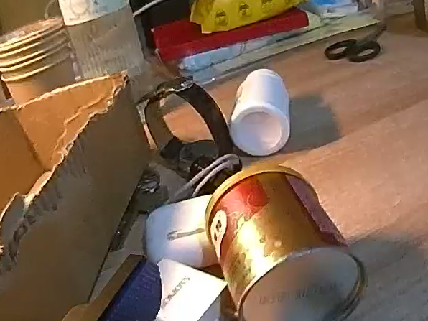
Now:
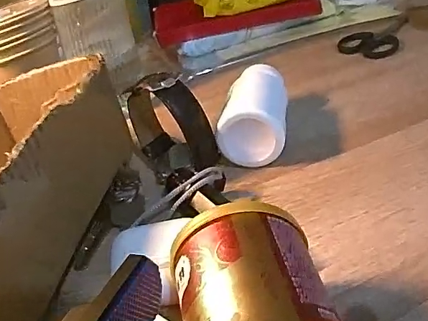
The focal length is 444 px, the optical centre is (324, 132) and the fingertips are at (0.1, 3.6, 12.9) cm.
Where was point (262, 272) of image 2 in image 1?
[287, 211]
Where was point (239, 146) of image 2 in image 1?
[250, 137]
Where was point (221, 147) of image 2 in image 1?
[234, 139]
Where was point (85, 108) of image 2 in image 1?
[114, 116]
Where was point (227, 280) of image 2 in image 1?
[259, 220]
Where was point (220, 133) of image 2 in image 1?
[234, 125]
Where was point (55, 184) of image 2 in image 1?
[96, 182]
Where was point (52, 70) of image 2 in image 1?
[76, 88]
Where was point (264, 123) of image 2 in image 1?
[271, 115]
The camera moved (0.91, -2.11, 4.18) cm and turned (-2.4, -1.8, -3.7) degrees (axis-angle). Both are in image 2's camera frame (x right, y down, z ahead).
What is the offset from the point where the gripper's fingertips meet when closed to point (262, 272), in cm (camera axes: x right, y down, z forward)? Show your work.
In image 1: (287, 211)
Lens distortion: small
Corrected for the turn = (287, 211) rotated by (2.4, 1.8, 3.7) degrees = (297, 190)
Shift in y = 190 - 272 = -82 px
Pixels from centre = 190 - 132 = 58 px
Depth = (focal length * move down - pixels from centre * move ahead) / shift = (444 * (-2.11) - 58 * 4.18) / (-82) = (-936.84 - 242.44) / (-82) = -1179.28 / (-82) = 14.4 cm
Right of the camera ≈ -2.1 cm
Down from the camera ≈ 4.7 cm
From the fingertips = (right, down, depth) - fingertips = (-2.1, 4.7, 14.4) - (0.1, 3.6, 12.9) = (-2.2, 1.1, 1.5) cm
Between the fingers? maybe
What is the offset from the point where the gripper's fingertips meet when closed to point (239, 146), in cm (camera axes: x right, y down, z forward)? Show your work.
In image 1: (250, 137)
Lens distortion: small
Corrected for the turn = (250, 137) rotated by (2.4, 1.8, 3.7) degrees = (265, 114)
Shift in y = 114 - 146 = -32 px
Pixels from centre = 114 - 132 = -18 px
Depth = (focal length * move down - pixels from centre * move ahead) / shift = (444 * (-2.11) - (-18) * 4.18) / (-32) = (-936.84 - (-75.24)) / (-32) = -861.6 / (-32) = 26.9 cm
Right of the camera = (x - centre x) * depth / focal length = (239 - 324) * 26.9 / 444 = -5.1 cm
Down from the camera = (y - centre y) * depth / focal length = (146 - 132) * 26.9 / 444 = 0.8 cm
From the fingertips = (right, down, depth) - fingertips = (-5.1, 0.8, 26.9) - (0.1, 3.6, 12.9) = (-5.2, -2.8, 14.0) cm
Between the fingers? no
